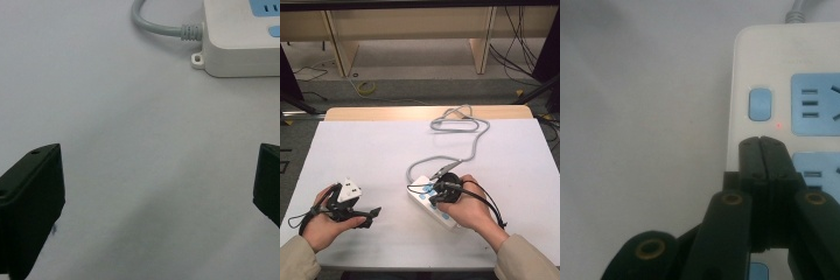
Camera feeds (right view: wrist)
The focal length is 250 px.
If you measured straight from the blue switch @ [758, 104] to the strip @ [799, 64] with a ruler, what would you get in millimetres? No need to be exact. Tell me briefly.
Around 30 millimetres, point to point.
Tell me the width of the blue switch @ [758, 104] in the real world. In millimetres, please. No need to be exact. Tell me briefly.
My estimate is 11 millimetres.
